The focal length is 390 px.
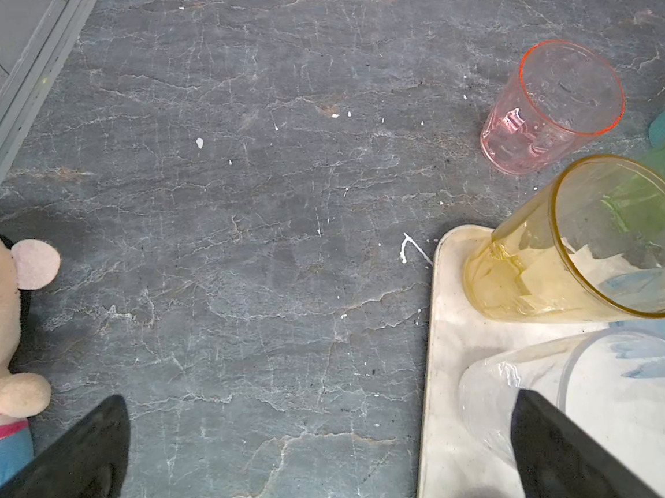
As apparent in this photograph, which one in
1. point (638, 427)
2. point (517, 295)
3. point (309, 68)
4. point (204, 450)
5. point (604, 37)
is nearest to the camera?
point (638, 427)

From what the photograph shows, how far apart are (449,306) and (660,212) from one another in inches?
5.95

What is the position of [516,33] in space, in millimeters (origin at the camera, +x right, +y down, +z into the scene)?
(206, -228, 418)

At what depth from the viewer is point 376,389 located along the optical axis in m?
0.309

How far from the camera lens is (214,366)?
0.983 feet

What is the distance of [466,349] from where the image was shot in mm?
321

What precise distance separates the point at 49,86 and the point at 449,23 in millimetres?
411

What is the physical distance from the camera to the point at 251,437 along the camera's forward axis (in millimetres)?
291

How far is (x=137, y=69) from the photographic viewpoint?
0.354 meters

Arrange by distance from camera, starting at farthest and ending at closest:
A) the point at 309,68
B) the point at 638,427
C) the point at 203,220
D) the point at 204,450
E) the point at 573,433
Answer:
the point at 309,68 → the point at 203,220 → the point at 204,450 → the point at 638,427 → the point at 573,433

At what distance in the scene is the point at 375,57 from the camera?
1.269 feet

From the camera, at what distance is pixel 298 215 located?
1.101 ft

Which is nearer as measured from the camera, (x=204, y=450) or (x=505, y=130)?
(x=204, y=450)

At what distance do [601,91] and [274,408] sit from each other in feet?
1.148

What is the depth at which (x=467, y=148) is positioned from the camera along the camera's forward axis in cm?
37.2

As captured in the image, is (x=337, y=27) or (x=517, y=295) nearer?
(x=517, y=295)

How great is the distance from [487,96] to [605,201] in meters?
0.193

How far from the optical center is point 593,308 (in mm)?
204

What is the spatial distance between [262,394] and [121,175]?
8.21 inches

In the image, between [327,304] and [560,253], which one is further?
[327,304]

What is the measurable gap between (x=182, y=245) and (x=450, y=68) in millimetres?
312

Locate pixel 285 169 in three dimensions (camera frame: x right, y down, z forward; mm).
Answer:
(-43, -69, 345)

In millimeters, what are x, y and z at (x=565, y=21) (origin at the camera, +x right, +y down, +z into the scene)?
(270, -248, 430)
